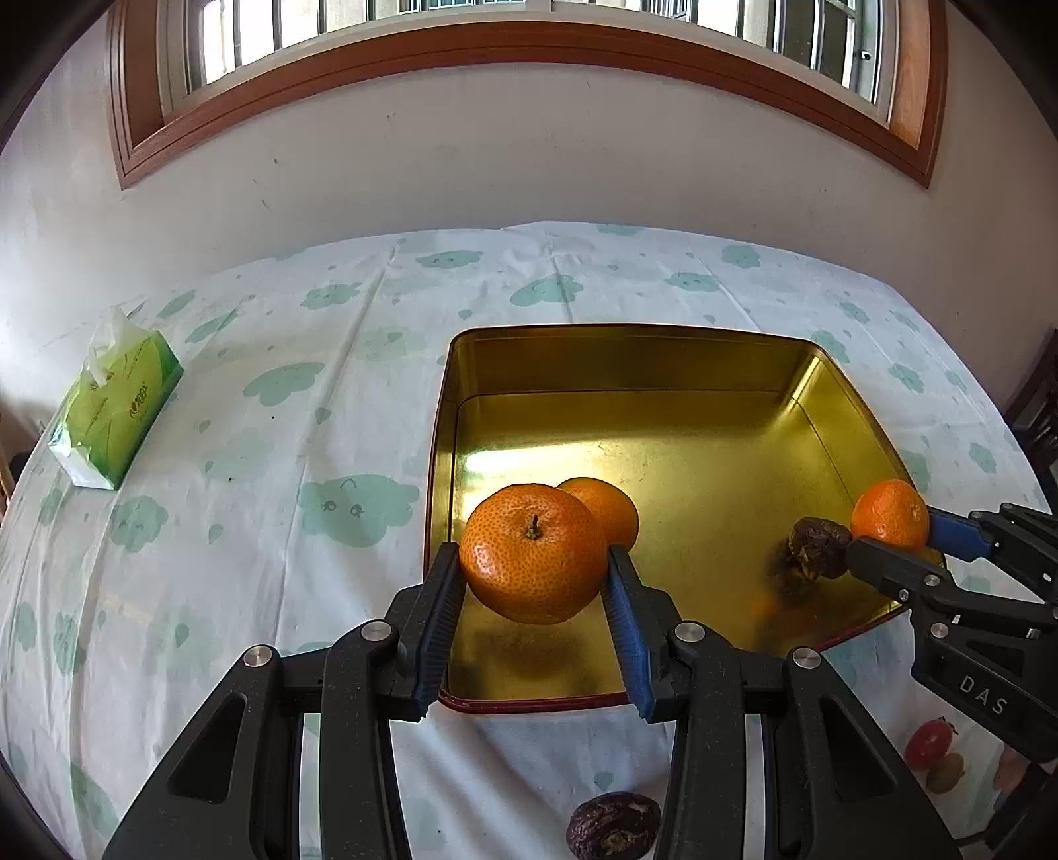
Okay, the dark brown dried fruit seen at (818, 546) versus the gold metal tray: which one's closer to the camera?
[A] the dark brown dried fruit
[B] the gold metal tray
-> [A]
